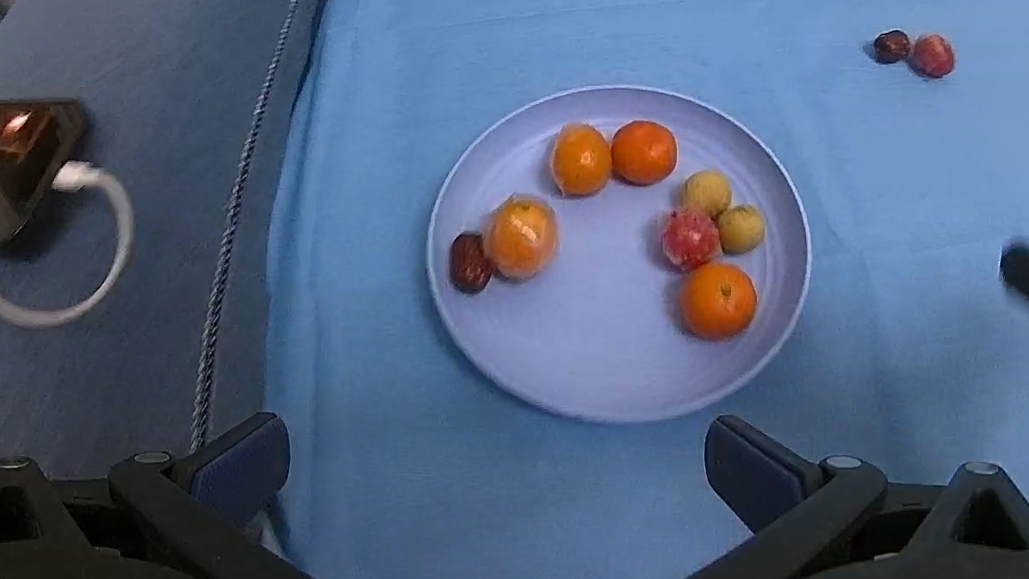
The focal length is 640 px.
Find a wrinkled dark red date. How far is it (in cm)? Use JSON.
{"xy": [469, 270], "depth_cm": 32.7}
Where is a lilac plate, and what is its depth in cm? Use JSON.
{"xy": [589, 340], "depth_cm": 32.0}
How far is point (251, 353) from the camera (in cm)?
32.4
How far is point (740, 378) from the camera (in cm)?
27.9
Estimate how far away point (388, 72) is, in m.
0.43
